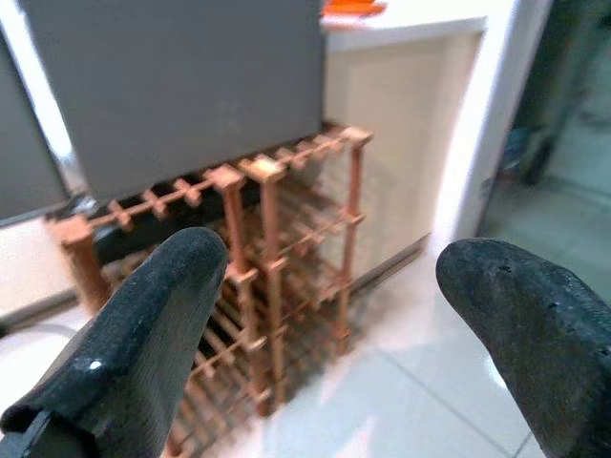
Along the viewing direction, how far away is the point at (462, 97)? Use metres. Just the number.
0.987

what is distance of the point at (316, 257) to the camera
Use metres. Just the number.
0.883

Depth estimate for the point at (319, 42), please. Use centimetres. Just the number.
58.1

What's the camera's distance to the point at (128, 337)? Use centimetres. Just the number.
6.1

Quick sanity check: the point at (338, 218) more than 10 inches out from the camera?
yes

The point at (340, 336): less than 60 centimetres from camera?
no

